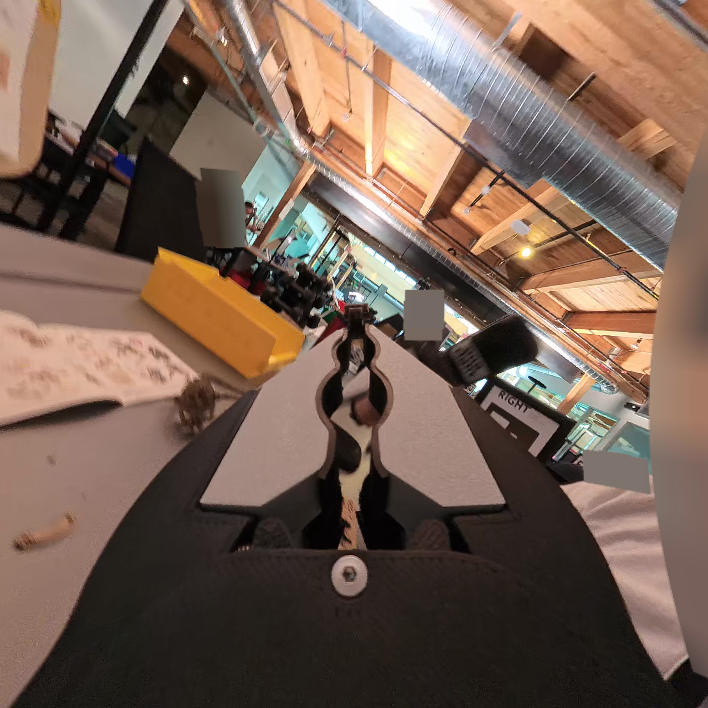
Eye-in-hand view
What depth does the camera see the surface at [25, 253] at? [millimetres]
Approximately 489 mm

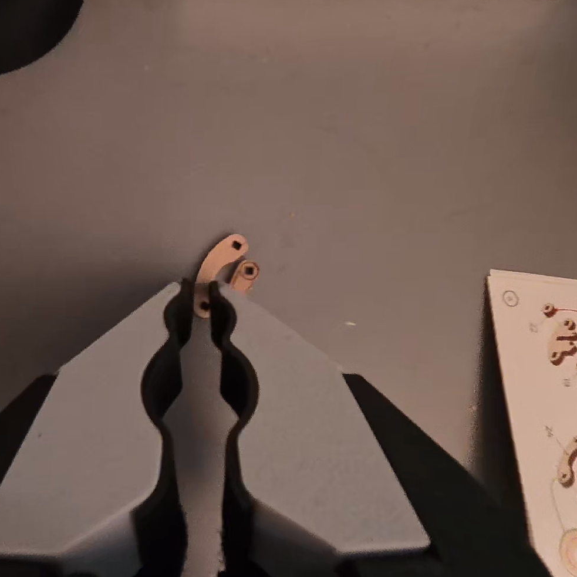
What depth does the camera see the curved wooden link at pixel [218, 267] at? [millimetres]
Approximately 159 mm

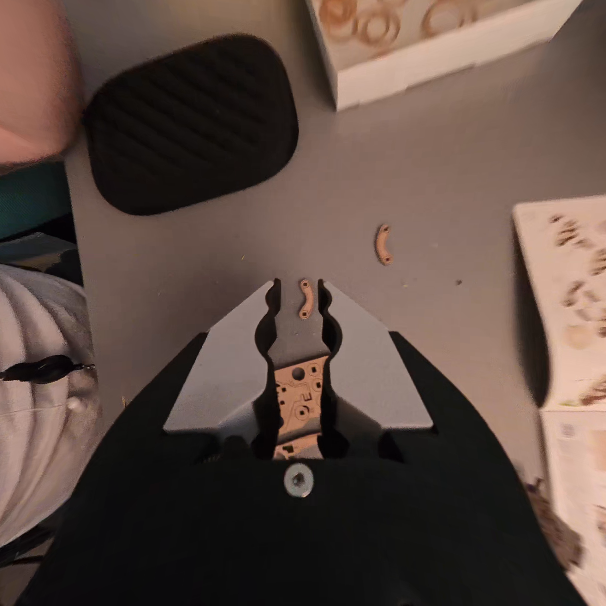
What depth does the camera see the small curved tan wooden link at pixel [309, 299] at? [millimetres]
Approximately 202 mm

